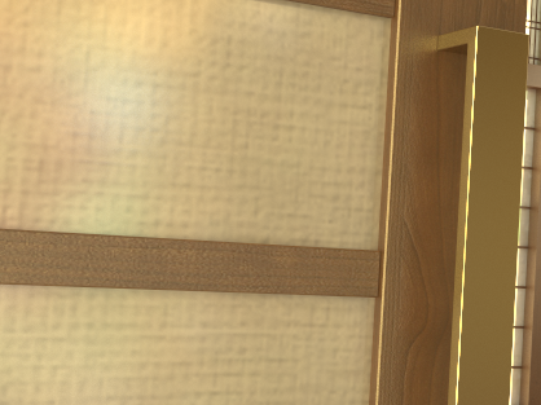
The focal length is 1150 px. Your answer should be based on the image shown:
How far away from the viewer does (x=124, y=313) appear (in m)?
0.67

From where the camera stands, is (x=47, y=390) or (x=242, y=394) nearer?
(x=47, y=390)

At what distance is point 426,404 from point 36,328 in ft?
0.83

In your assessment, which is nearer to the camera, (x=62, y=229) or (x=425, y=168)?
(x=62, y=229)

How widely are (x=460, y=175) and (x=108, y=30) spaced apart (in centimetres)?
24

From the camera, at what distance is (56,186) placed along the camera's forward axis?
654mm

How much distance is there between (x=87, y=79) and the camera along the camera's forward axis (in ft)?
2.17

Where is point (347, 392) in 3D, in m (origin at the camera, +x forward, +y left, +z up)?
(0.72, -0.05, -0.12)

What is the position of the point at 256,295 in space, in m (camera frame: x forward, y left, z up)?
(0.70, 0.01, -0.06)

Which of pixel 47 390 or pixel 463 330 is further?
pixel 463 330

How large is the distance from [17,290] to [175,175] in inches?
4.3

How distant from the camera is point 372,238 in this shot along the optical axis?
733mm

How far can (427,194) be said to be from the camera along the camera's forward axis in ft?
2.42

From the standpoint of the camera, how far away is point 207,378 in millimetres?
688

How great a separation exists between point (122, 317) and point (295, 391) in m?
0.12

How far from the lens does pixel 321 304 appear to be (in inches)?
28.3

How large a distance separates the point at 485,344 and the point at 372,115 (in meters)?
0.16

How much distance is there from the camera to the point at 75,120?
66 cm

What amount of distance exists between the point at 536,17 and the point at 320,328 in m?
6.73

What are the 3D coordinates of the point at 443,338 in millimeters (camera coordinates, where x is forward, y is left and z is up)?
(741, -113, -89)

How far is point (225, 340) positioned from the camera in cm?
69
